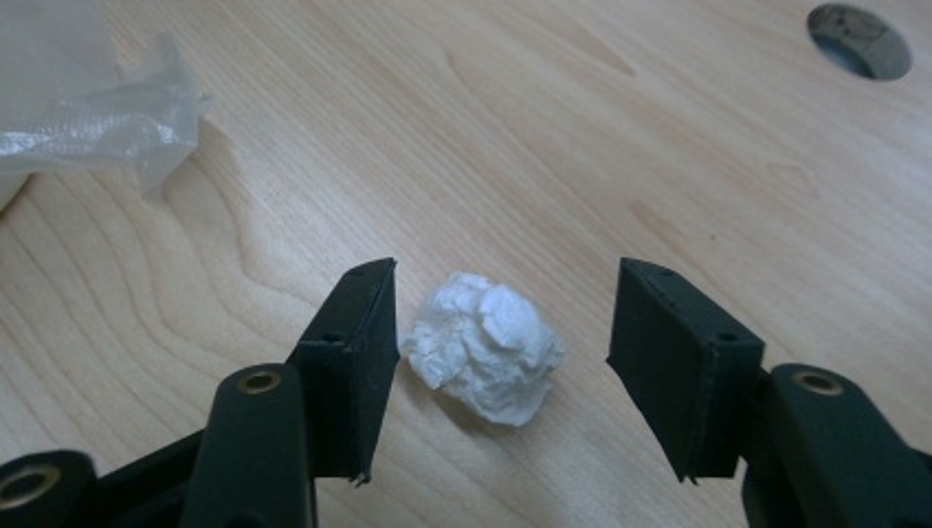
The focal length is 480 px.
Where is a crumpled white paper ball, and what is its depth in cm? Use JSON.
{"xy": [484, 344], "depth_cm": 11.5}
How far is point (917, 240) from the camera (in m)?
0.174
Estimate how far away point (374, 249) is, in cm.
14.8
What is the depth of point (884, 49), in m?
0.220
